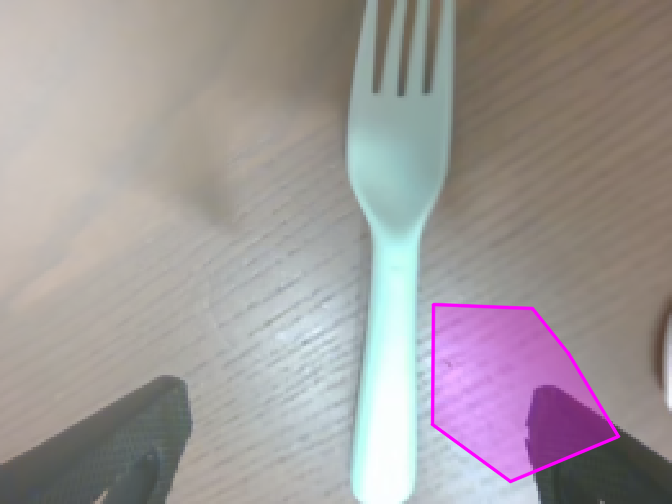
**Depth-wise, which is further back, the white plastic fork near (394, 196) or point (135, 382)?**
Point (135, 382).

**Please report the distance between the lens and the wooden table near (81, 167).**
122 mm.

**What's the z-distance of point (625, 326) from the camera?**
136 mm.

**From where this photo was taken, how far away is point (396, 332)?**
127 mm.

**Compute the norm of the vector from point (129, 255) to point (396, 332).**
79 mm.

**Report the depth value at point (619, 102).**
112 mm.

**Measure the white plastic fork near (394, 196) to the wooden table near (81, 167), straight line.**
82 mm.

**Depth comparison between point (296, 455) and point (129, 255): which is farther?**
Point (296, 455).

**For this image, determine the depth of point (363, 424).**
147 mm.

